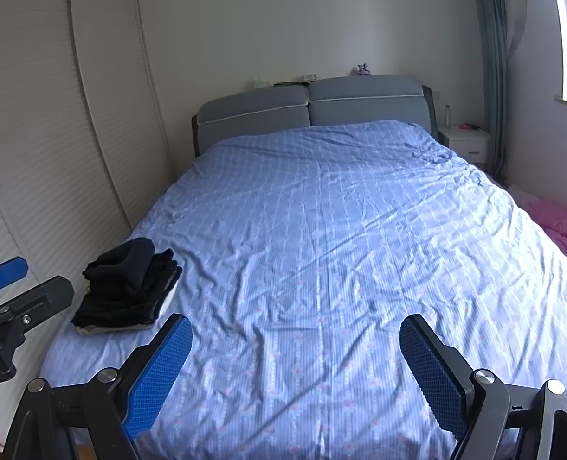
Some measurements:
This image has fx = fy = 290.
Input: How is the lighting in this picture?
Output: The room is fairly dim, with brighter daylight coming from the right side.
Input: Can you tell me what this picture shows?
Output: A bedroom with a large bed covered in a blue striped sheet, a grey padded headboard, a pile of dark folded fabric on the left edge of the bed, and black gripper parts with blue pads in the foreground.
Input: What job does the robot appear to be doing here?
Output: Possibly tidying the bed or handling folded clothes
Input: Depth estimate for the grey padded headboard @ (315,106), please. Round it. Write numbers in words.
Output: One hundred ninety-nine centimetres.
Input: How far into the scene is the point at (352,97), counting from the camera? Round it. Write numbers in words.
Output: One hundred ninety-two centimetres.
